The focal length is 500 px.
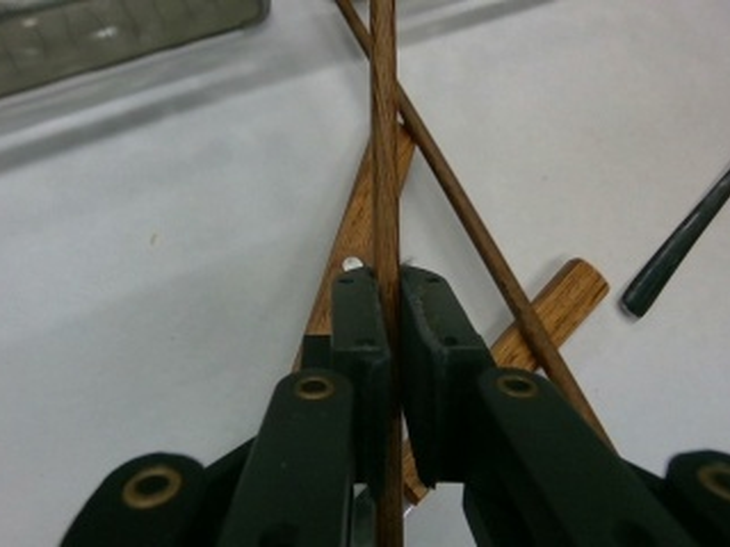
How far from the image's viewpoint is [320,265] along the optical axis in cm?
16.0

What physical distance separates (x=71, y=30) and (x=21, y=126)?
0.117 feet

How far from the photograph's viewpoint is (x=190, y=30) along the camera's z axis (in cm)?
16.8

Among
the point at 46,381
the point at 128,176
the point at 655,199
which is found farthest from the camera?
the point at 655,199

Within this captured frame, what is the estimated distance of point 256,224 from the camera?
0.160 m

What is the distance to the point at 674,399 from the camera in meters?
0.171

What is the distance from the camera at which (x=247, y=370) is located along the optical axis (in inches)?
5.71

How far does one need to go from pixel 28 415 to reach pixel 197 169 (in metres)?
0.088

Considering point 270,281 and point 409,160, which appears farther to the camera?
point 409,160

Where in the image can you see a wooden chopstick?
[384, 137]

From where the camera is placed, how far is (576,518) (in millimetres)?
49

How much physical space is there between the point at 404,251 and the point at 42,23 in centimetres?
12.8

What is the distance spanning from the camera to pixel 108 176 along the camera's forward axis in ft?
0.509

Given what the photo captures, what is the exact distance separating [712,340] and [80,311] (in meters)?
0.212

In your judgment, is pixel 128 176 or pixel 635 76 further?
pixel 635 76

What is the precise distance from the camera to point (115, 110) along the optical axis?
16.3cm

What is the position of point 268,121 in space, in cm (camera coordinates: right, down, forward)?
(-3.4, -5.4, 17.3)

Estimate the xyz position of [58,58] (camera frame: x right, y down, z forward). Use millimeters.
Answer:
(-96, -67, 150)
